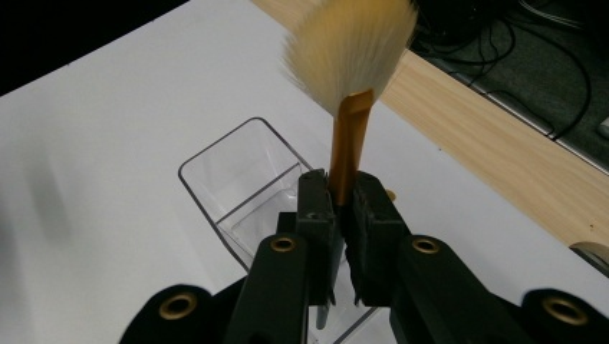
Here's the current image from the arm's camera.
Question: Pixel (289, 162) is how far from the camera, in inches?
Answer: 7.7 inches

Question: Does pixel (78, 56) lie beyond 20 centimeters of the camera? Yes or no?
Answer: Yes

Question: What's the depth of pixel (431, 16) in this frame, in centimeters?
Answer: 124.2 centimeters

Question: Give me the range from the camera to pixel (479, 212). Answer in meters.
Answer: 0.252 meters

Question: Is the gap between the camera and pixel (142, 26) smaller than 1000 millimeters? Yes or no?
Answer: Yes

